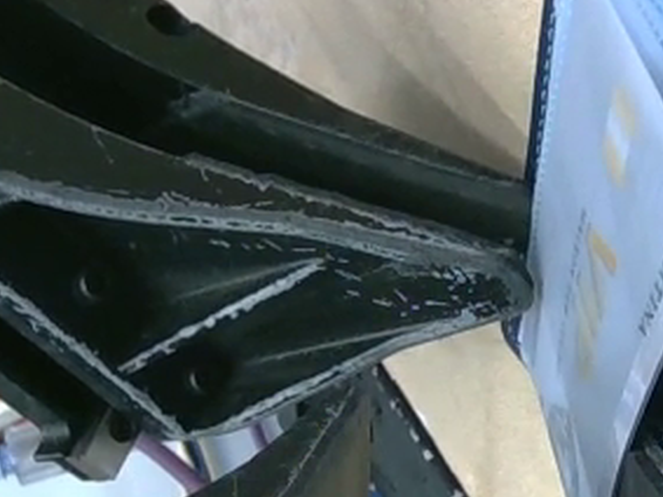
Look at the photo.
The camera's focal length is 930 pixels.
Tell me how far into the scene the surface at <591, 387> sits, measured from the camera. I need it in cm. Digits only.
13.5
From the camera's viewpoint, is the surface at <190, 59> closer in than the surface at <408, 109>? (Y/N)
Y
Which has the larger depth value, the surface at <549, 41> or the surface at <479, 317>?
surface at <479, 317>
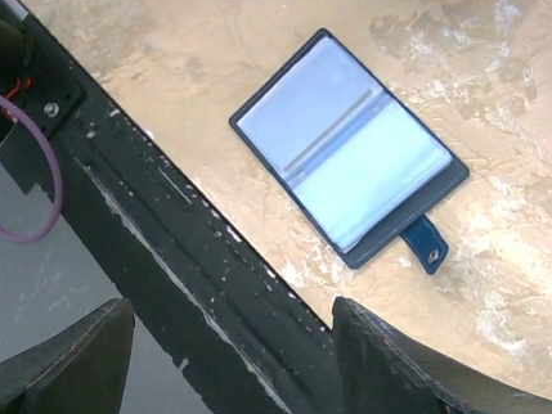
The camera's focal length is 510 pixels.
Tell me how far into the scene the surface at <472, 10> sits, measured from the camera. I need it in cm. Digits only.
36.8
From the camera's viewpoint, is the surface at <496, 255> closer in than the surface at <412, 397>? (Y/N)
N
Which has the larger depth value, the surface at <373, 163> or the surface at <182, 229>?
surface at <182, 229>
